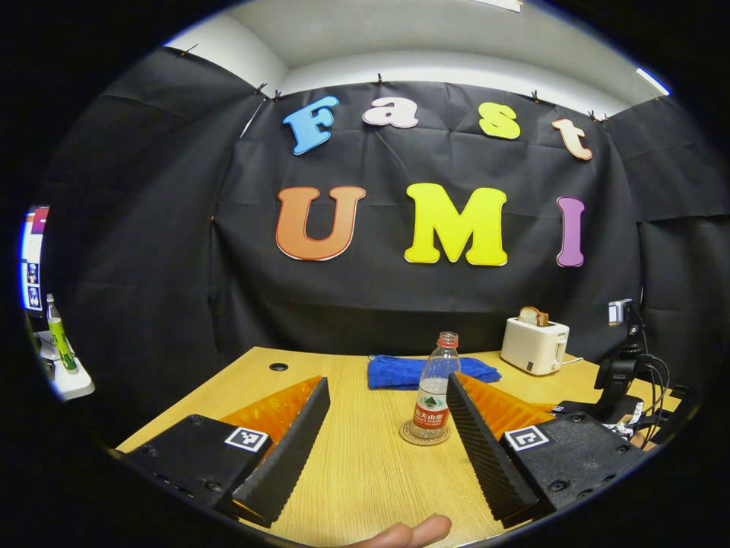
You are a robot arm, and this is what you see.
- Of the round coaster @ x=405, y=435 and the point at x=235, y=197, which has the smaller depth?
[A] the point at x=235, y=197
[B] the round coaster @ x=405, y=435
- B
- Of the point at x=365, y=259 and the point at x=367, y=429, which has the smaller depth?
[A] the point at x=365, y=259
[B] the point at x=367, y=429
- B
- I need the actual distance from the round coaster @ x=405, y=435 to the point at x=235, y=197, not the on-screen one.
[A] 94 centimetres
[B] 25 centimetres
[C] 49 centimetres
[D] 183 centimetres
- A
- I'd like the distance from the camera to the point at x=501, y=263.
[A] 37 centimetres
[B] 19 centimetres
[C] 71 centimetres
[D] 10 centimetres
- C
